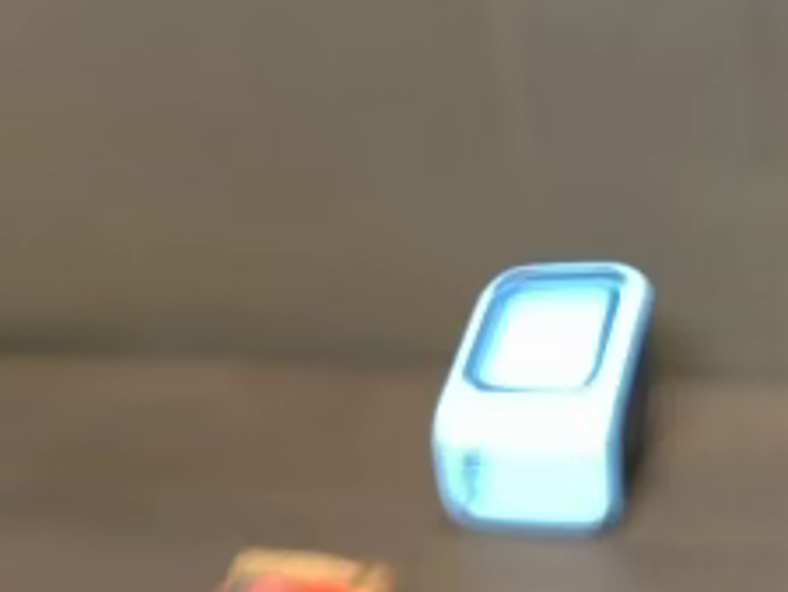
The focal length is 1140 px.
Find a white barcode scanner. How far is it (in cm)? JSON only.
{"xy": [534, 436], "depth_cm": 54.2}
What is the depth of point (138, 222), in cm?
83.0
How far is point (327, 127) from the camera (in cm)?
70.9
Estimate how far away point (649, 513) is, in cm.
55.3
